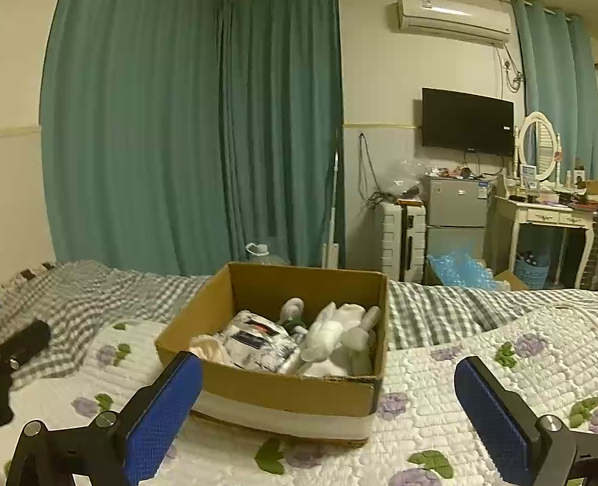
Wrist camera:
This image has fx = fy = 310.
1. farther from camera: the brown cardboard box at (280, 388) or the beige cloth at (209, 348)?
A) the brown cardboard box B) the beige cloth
B
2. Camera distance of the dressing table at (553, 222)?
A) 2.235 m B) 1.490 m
B
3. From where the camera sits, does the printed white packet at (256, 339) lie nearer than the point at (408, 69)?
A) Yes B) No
A
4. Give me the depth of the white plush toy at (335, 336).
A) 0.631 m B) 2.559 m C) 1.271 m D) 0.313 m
D
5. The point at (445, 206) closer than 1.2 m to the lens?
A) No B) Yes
A
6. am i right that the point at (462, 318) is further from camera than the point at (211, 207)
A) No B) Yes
A
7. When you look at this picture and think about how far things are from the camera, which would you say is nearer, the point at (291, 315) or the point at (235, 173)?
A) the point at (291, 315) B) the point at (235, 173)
A
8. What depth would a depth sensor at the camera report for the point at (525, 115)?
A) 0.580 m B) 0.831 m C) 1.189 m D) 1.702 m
D
